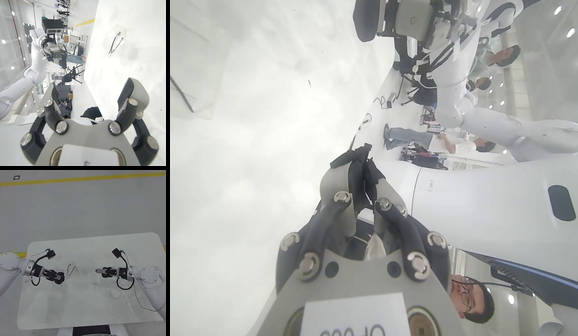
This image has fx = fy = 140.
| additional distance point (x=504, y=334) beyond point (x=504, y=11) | 193.3 centimeters |
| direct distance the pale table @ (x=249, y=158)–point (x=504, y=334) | 582.1 centimeters |
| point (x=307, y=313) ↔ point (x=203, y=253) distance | 26.5 centimeters |
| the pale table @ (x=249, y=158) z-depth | 21.2 centimeters |
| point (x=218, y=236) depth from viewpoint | 19.8 centimeters |
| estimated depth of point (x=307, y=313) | 4.6 centimeters |
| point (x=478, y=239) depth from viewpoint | 33.2 centimeters |
